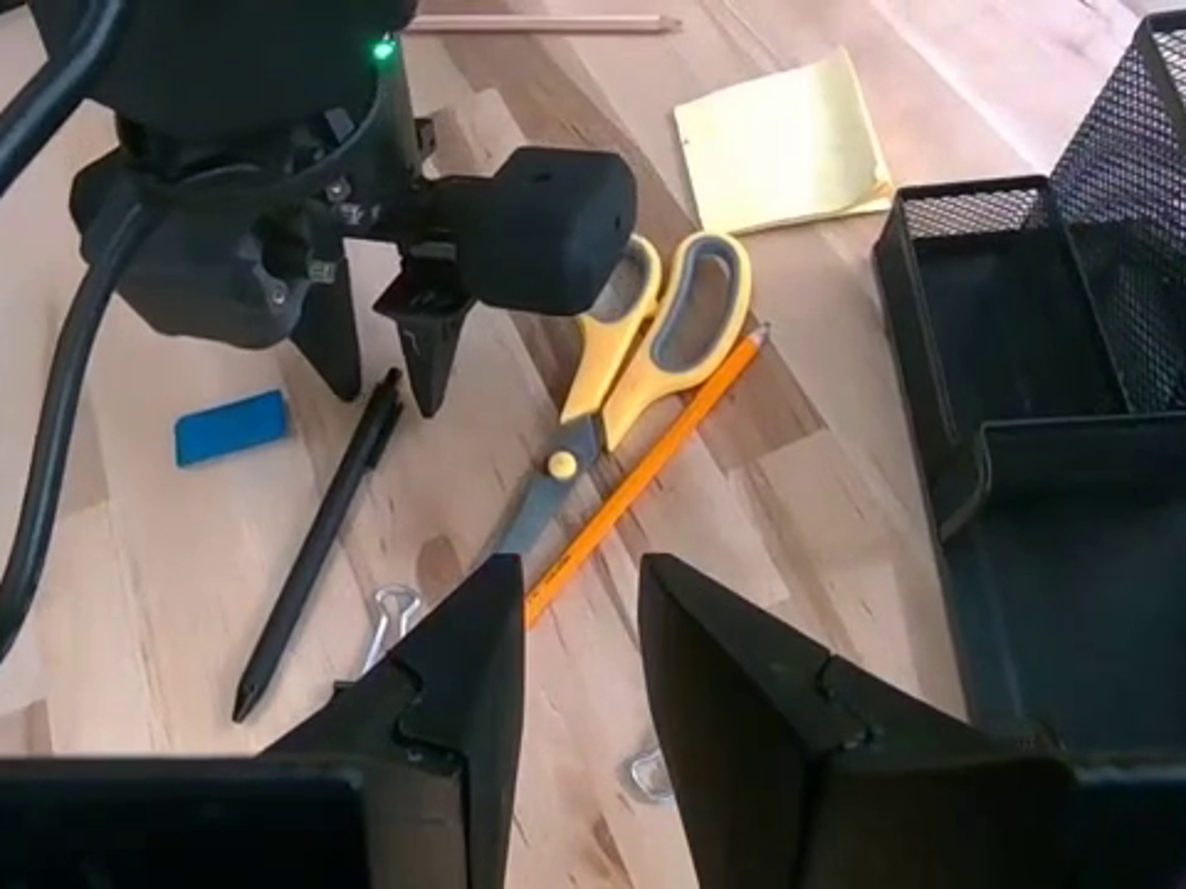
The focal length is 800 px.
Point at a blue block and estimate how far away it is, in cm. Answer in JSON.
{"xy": [235, 428], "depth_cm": 32.6}
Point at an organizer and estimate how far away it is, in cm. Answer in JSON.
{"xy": [1085, 292], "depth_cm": 26.5}
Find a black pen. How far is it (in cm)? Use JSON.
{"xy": [384, 408], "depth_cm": 31.6}
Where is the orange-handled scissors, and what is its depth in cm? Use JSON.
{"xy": [636, 369], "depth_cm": 30.2}
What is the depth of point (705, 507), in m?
0.286
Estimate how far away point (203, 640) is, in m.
0.293
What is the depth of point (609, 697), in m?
0.264
